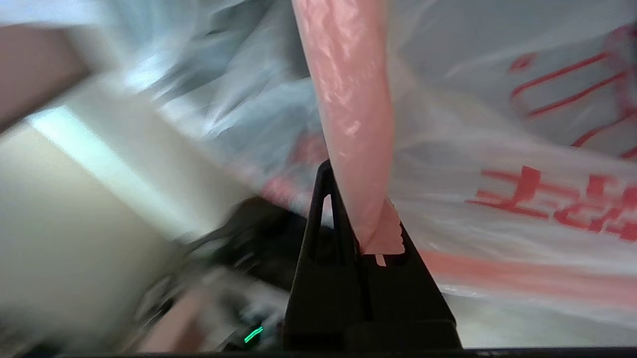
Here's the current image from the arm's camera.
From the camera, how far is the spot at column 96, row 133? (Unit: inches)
32.9 inches.
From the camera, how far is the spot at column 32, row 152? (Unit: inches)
32.7 inches.
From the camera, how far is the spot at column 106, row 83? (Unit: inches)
25.9 inches.
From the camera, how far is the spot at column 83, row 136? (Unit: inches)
34.8 inches.
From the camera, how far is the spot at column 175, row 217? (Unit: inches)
40.7 inches.
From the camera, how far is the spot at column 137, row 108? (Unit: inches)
26.8 inches.
